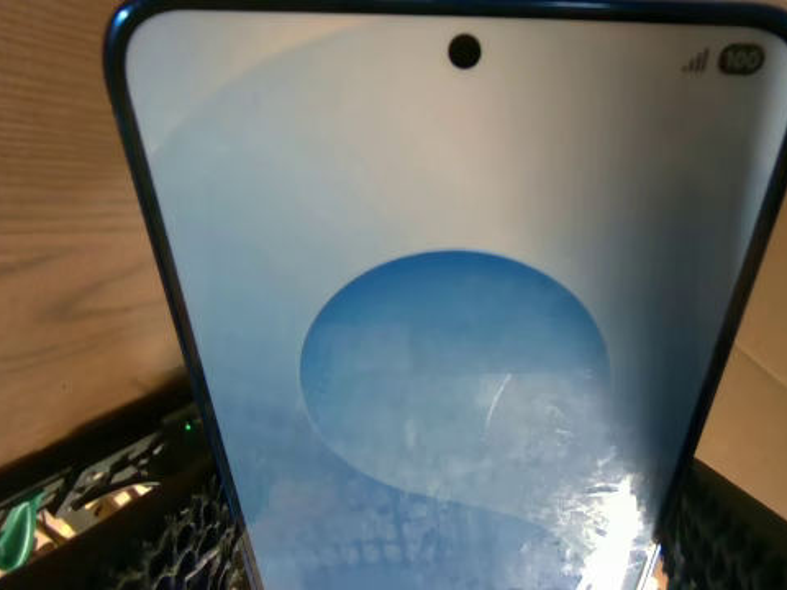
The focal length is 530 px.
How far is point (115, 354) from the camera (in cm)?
37.2
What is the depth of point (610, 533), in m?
0.087
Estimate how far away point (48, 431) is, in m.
0.374
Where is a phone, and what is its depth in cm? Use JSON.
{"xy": [461, 186], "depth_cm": 6.4}
